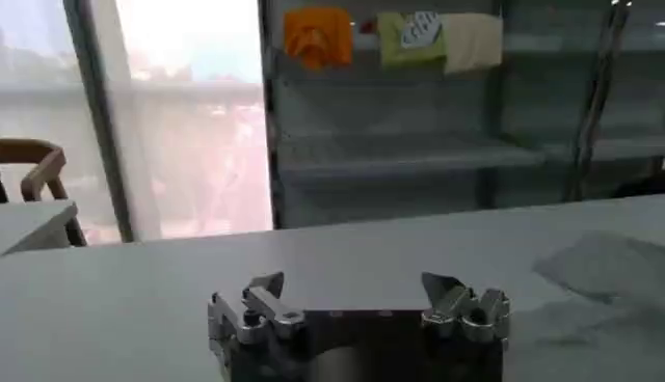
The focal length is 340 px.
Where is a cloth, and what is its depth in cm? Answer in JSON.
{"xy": [317, 25], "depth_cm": 89.2}
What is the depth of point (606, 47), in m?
0.957
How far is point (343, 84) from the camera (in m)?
1.320
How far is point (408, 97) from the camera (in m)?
1.385
